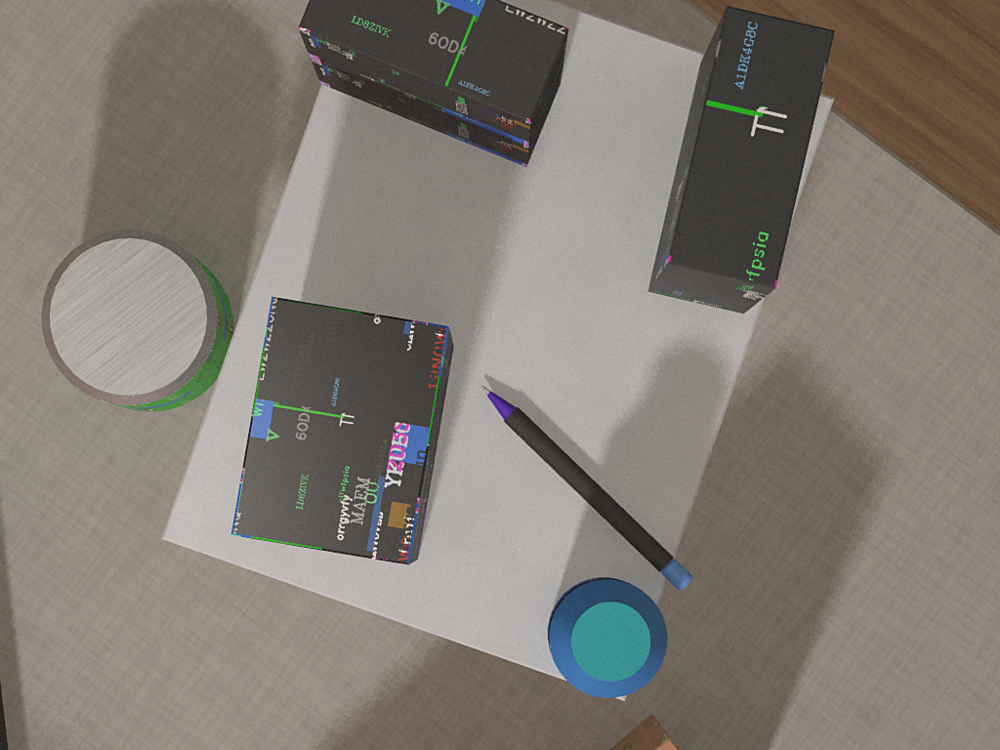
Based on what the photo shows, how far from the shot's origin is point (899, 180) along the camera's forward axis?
1.680 meters

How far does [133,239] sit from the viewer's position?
156.8 centimetres

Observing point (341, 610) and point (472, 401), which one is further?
point (341, 610)

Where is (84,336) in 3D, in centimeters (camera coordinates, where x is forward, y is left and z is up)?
(156.7, 17.4, 1.6)

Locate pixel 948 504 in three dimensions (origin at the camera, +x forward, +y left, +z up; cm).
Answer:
(167.5, -20.1, -5.8)

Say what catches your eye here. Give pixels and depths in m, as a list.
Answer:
- pen [591,492]: 1.500 m

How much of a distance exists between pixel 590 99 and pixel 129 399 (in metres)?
0.234

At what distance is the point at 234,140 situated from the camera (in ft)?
5.513

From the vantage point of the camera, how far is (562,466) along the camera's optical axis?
1.500 metres

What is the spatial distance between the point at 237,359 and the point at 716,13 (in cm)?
98.2

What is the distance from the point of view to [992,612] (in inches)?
65.87

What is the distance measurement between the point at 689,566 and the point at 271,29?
1.004 feet

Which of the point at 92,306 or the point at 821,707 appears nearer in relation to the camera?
the point at 92,306

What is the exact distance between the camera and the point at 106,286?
1568mm

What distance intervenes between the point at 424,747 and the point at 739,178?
1.395 feet

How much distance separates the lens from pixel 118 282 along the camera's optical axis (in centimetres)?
156.8

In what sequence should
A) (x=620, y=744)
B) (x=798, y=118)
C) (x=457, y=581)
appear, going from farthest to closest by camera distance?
(x=620, y=744)
(x=457, y=581)
(x=798, y=118)

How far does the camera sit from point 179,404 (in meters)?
1.657
